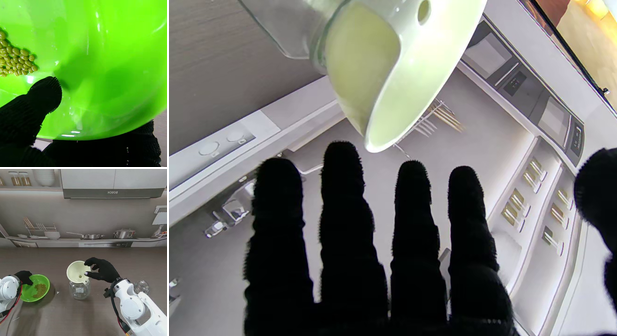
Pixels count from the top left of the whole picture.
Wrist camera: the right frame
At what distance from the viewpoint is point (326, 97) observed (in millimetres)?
536

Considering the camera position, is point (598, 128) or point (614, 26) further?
point (614, 26)

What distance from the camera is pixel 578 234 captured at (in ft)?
2.264

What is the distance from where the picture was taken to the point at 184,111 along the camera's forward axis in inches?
13.25

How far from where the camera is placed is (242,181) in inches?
16.70

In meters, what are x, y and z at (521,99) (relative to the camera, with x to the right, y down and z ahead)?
(0.421, -0.223, 0.824)

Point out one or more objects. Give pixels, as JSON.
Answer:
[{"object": "funnel", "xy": [392, 61]}]

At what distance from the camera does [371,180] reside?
1.621ft

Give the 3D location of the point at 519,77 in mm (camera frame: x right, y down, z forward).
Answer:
(443, -317, 876)

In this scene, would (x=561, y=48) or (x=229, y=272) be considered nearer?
(x=229, y=272)

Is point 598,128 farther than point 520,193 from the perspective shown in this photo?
Yes

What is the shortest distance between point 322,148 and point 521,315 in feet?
1.743

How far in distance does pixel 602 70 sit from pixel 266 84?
2992mm

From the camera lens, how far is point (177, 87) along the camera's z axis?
29.2 cm

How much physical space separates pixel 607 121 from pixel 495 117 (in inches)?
25.64

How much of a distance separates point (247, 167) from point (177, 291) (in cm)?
19.6

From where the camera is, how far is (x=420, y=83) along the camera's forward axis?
20.1 cm

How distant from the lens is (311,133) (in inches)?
19.53
